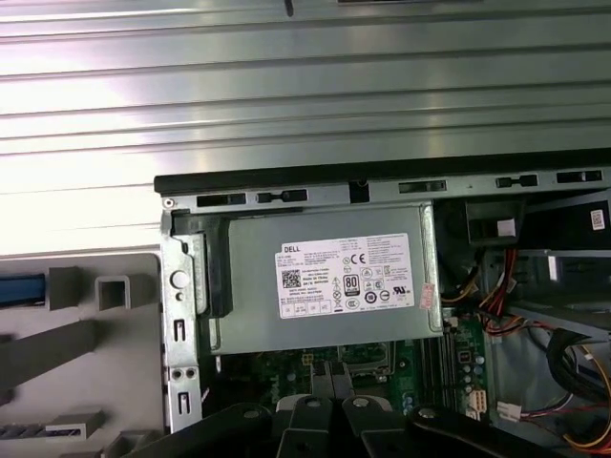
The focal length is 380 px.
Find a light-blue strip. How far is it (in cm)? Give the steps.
Location: (22, 290)
Edge pixels: (22, 276), (23, 306)
Span in pixels = √((23 − 22)² + (306 − 276)²) = 30 px
Real span ≈ 2.5 cm
Depth = focal length × real span ÷ span in pixels = 380 × 2.5 ÷ 30 = 31.7 cm
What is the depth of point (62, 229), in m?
0.370
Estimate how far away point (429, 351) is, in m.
0.351
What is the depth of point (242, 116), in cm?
38.0
